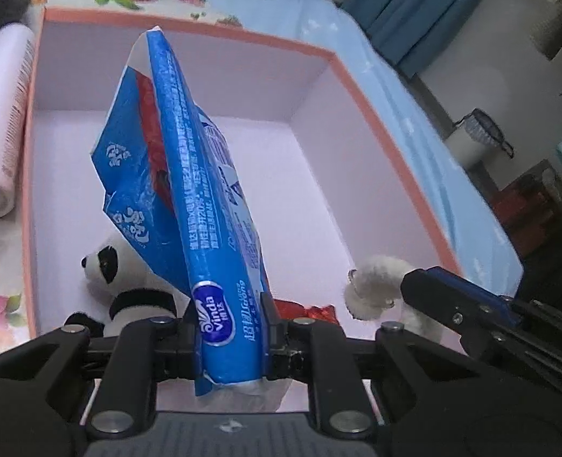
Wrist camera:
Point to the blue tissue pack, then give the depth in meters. (x=180, y=188), 0.120 m
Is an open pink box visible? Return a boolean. True
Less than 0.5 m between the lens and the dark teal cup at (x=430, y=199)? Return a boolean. I don't see any dark teal cup in this image.
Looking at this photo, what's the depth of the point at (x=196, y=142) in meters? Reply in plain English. Its depth is about 0.125 m.
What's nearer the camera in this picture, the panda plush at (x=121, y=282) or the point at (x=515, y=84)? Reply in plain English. The panda plush at (x=121, y=282) is nearer the lens.
